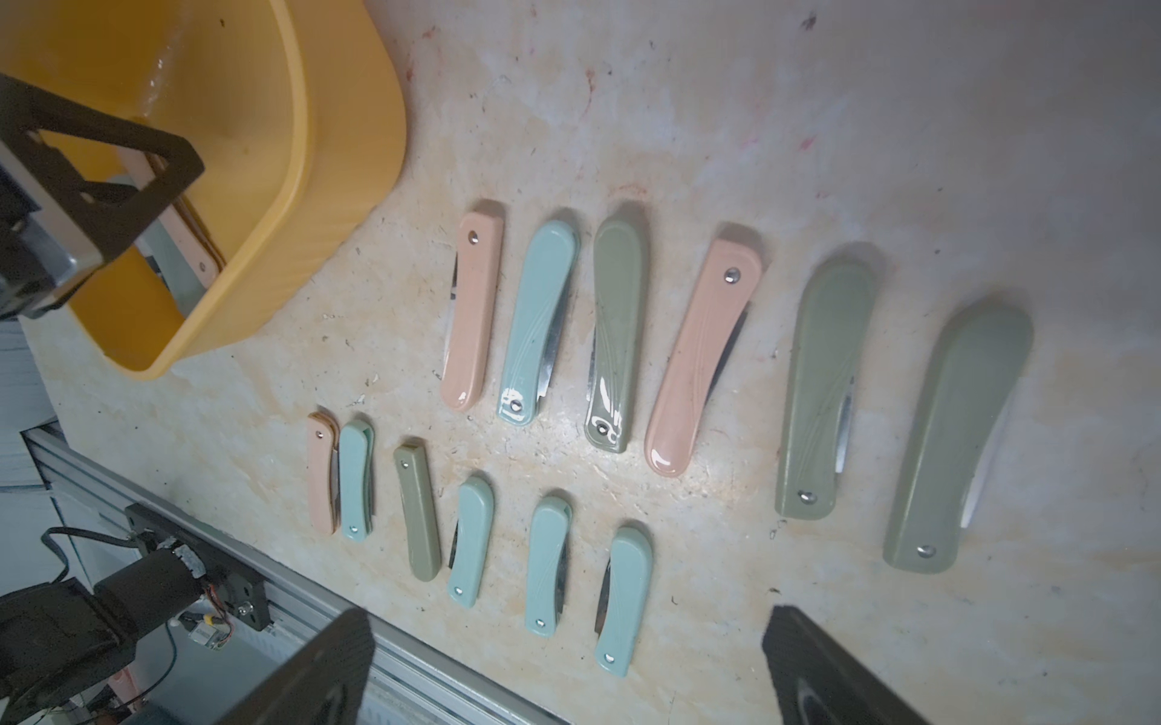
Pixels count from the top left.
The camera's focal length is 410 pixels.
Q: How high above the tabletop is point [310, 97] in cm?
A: 5.9cm
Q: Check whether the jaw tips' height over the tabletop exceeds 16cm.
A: no
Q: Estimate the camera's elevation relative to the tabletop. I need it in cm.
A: 18.1cm
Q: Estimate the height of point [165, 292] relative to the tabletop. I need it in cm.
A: 2.7cm
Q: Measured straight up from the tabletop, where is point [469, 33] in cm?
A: 0.0cm
